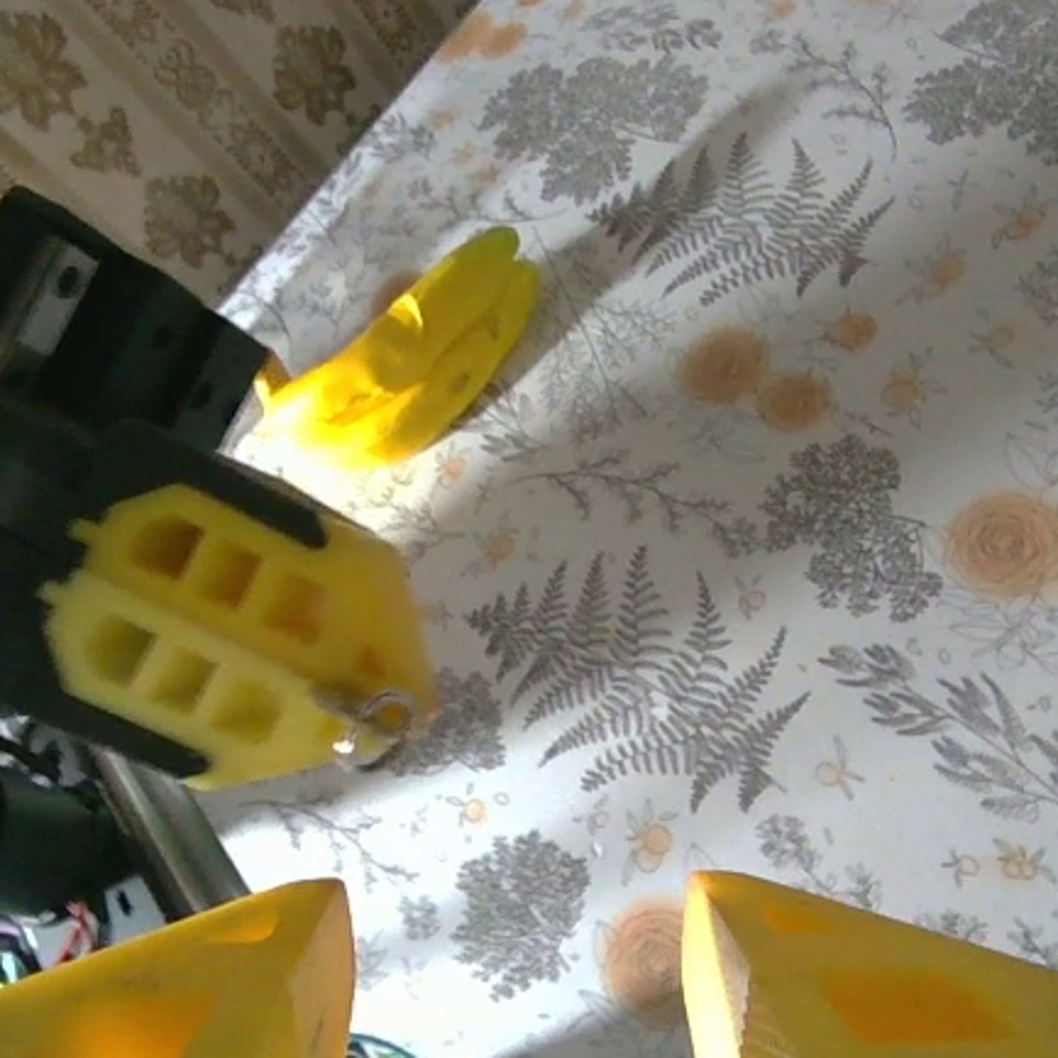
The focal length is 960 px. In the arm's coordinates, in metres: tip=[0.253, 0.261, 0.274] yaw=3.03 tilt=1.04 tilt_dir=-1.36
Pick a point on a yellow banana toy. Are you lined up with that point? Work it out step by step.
Yellow banana toy: pixel (365, 411)
Going straight down, the gripper lands at: (904, 1038)
Offset right in the image: about -0.188 m
Offset up in the image: about 0.283 m
Image right, in the arm's axes = (cos(yaw), sin(yaw)) = (cos(3.03), sin(3.03)) = (-0.994, 0.111)
Image up, in the arm's axes = (-sin(yaw), cos(yaw)) = (-0.111, -0.994)
Move = offset right * image right + offset up * image up = -0.188 * (-0.994, 0.111) + 0.283 * (-0.111, -0.994) = (0.155, -0.302) m
Goal = tip + move = (0.253, 0.261) + (0.155, -0.302) = (0.408, -0.041) m
Distance to move = sqrt(0.155^2 + (-0.302)^2) = 0.339 m
Lined up (within 0.02 m)? 0.339 >= 0.02, so no
